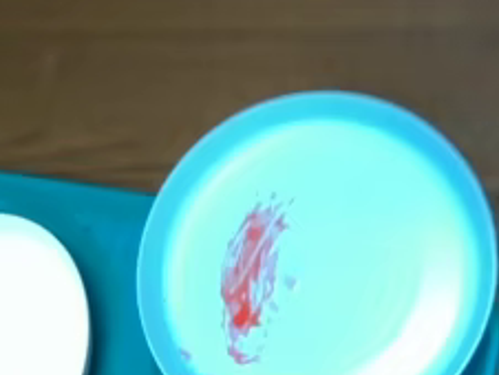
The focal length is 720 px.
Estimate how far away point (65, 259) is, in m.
0.44
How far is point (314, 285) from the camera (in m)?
0.38
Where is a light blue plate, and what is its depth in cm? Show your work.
Location: (319, 250)
Edges: (137, 272), (495, 272)
Apparent size = 495 − 137 = 358 px
Physical size ≈ 18.5 cm
Depth = focal length × physical size ÷ apparent size = 720 × 18.5 ÷ 358 = 37.2 cm
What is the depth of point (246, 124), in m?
0.41
